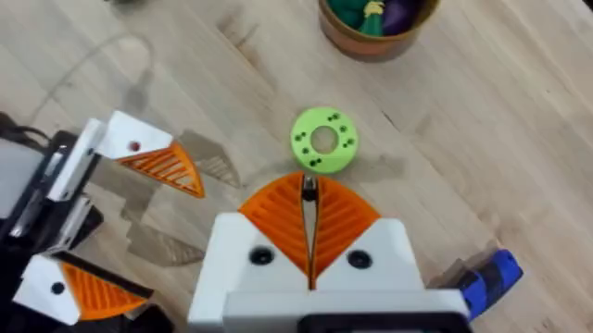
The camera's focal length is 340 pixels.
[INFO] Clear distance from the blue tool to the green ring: 21.8 centimeters
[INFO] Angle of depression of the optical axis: 86 deg
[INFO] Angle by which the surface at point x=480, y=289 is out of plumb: 79 deg
